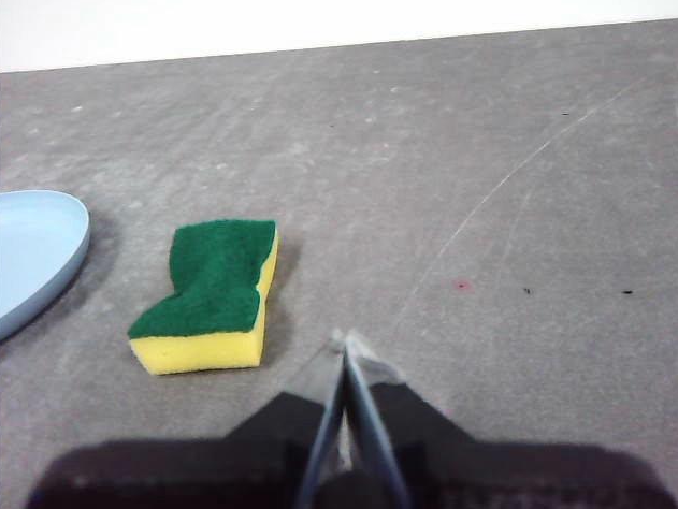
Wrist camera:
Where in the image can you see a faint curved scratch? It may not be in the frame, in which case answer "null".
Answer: (x=504, y=184)
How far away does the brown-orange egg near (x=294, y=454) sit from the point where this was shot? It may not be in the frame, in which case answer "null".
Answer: null
